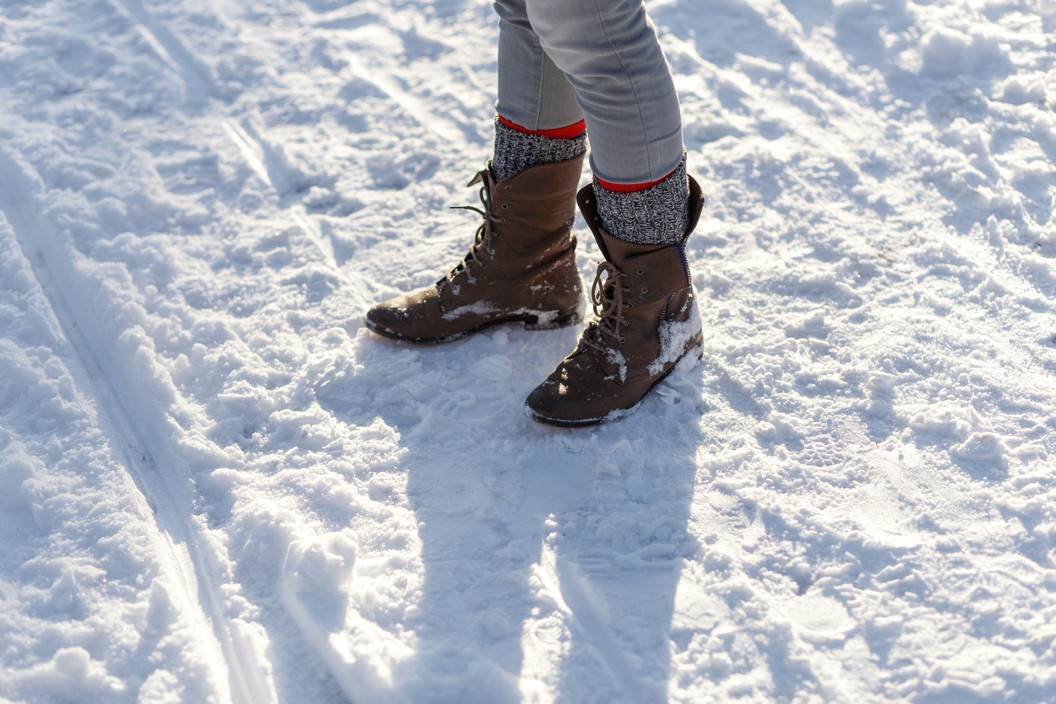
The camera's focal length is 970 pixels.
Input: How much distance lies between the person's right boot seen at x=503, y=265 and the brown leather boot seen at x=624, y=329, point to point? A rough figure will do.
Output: about 0.2m
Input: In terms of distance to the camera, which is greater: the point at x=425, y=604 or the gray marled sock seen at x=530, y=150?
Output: the gray marled sock seen at x=530, y=150
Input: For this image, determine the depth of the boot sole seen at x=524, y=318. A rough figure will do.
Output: about 1.2m
